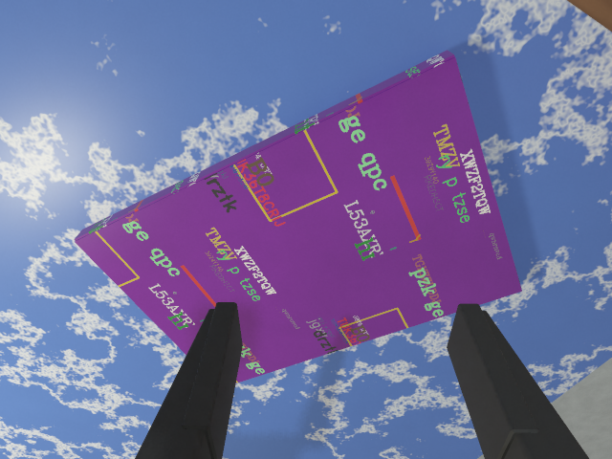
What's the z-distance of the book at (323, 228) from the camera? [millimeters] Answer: Roughly 220 millimeters from the viewpoint.
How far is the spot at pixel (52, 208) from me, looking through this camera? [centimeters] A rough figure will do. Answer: Looks like 23 centimeters.
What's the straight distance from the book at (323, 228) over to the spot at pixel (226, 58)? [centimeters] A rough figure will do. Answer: ~10 centimeters
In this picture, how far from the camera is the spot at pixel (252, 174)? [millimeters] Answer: Its depth is about 203 millimeters.
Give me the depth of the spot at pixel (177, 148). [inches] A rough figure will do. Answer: It's about 8 inches away.
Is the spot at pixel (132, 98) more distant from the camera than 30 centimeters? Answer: No
